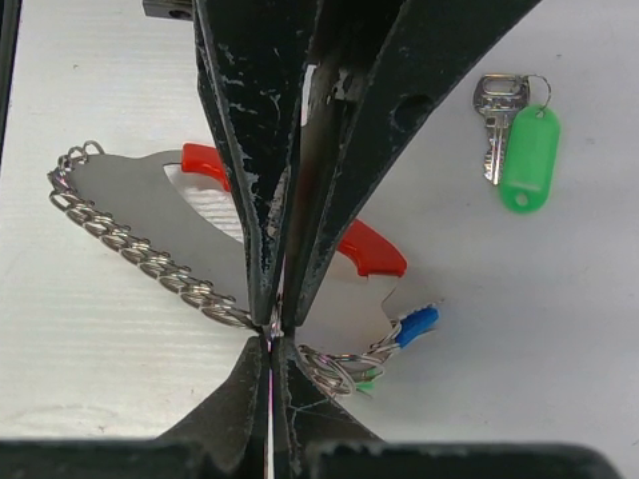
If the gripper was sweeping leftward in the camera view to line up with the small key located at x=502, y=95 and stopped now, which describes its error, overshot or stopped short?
overshot

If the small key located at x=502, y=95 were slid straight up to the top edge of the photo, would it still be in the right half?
yes

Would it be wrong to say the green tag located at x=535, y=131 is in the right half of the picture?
no

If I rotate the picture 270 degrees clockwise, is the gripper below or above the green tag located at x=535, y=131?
below

